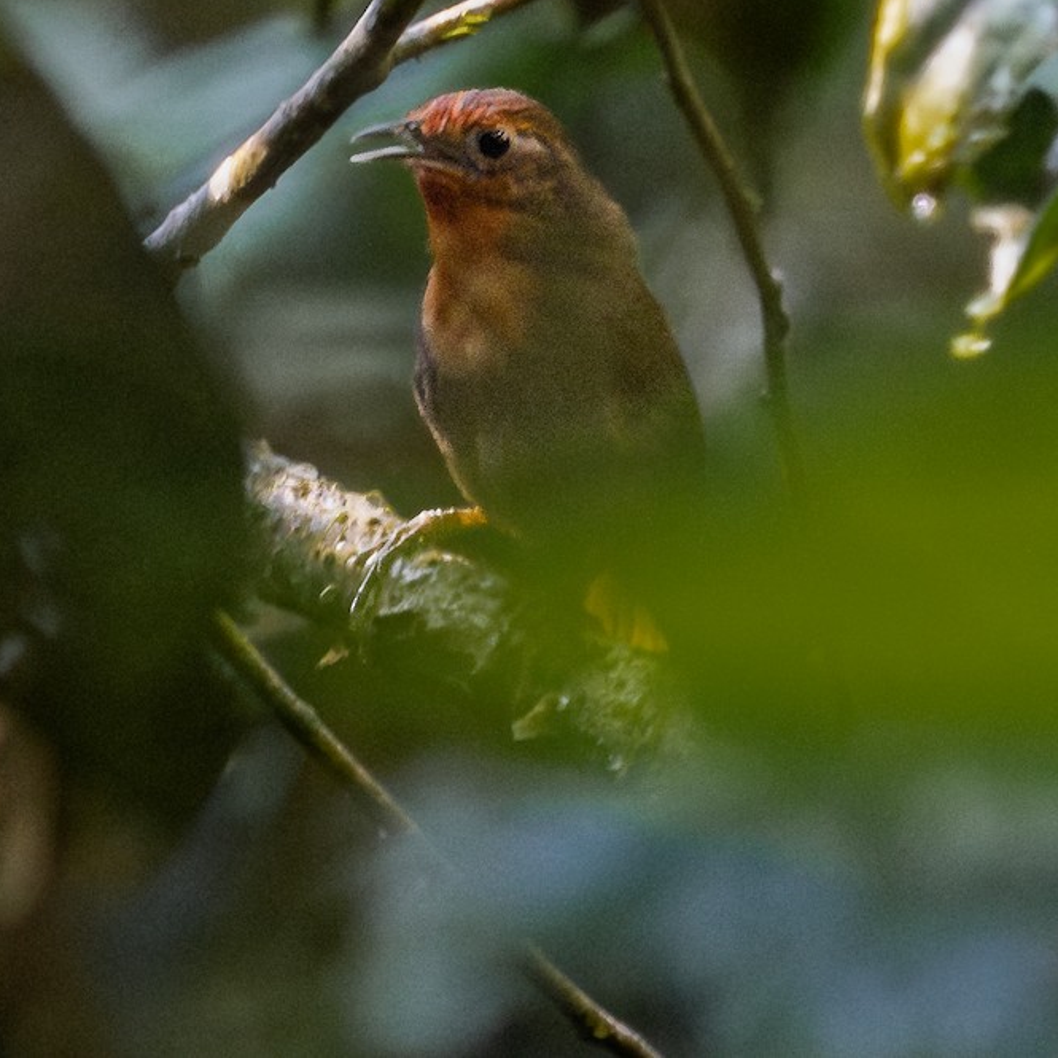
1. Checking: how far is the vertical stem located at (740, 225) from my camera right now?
The vertical stem located at (740, 225) sits about 44.9 cm away.
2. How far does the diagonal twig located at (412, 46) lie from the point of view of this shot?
The diagonal twig located at (412, 46) sits about 47.4 cm away.
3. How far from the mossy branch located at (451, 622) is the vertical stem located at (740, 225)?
My estimate is 7.9 cm.
